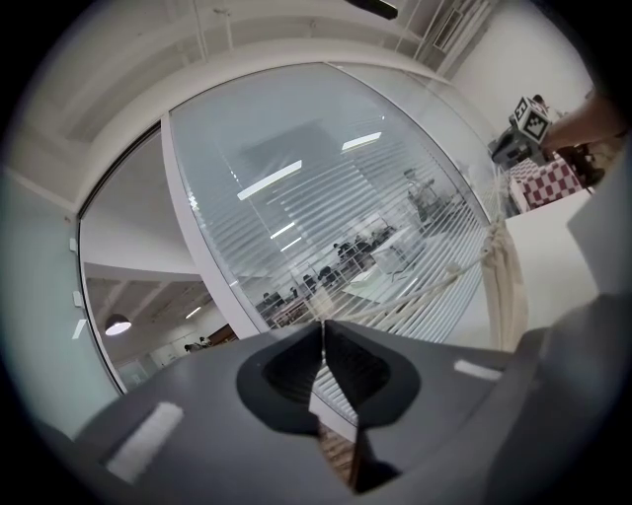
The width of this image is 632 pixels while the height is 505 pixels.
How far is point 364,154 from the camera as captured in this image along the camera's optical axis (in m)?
0.492

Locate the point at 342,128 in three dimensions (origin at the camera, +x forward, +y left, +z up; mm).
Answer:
(503, -99, 499)

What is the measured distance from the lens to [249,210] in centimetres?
39.5

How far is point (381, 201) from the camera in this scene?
46.3cm

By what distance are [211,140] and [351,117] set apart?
58.2 centimetres

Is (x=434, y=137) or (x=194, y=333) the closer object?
(x=434, y=137)

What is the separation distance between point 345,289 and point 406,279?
7.88 inches

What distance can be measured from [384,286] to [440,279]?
0.738 ft

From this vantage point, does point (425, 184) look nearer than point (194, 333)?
Yes

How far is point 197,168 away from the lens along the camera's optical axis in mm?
385

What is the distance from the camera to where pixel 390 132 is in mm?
528

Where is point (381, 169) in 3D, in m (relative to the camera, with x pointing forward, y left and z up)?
(0.489, -0.238, 0.304)

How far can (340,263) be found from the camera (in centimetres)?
40.7

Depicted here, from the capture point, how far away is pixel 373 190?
1.536 ft

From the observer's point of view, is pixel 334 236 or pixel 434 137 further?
pixel 434 137

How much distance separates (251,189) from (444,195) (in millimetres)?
748

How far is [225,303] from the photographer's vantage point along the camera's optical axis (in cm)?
31.6
